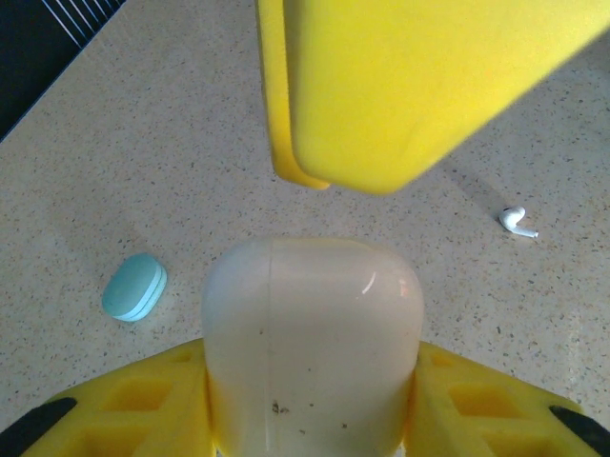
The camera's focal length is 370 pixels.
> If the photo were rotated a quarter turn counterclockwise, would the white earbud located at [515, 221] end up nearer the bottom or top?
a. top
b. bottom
a. top
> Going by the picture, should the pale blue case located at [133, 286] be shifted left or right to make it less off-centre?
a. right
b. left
a. right
